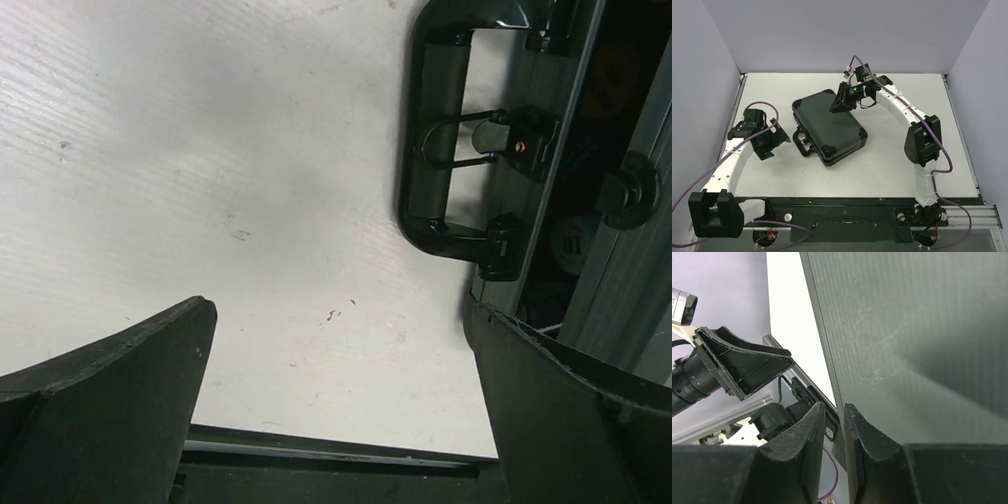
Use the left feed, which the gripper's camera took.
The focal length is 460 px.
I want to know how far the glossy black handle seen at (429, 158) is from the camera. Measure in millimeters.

225 mm.

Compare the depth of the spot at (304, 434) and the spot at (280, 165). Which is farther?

The spot at (304, 434).

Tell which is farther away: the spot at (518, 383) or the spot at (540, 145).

The spot at (540, 145).

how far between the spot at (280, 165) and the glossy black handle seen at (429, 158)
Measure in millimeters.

74 mm.

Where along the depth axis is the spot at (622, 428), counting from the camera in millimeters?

61 mm.

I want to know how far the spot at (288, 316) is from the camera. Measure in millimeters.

278 mm.

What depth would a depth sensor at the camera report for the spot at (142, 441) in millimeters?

103 mm.

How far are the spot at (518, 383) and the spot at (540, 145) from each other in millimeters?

144 mm.

